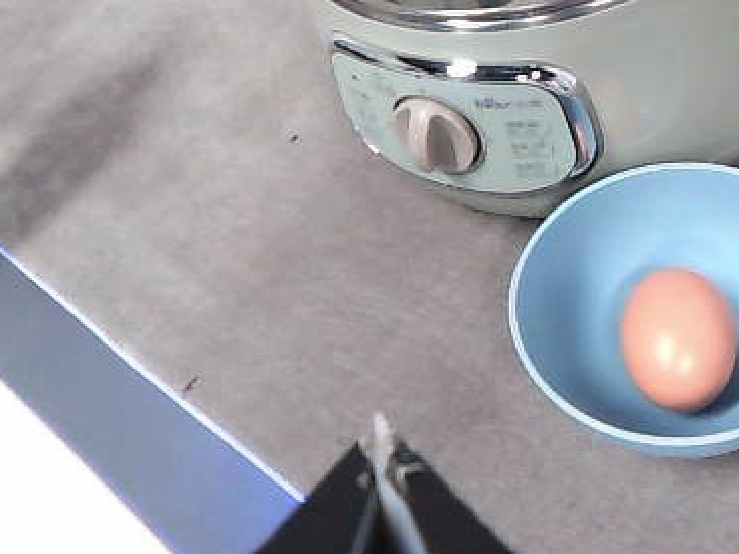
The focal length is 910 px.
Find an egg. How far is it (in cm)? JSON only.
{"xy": [679, 335], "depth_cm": 34.3}
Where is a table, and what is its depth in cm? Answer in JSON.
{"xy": [188, 192], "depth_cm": 52.0}
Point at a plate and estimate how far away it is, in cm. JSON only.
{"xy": [568, 339], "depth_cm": 37.1}
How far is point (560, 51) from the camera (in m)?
0.328
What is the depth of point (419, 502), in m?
0.108
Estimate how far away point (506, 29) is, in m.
0.327
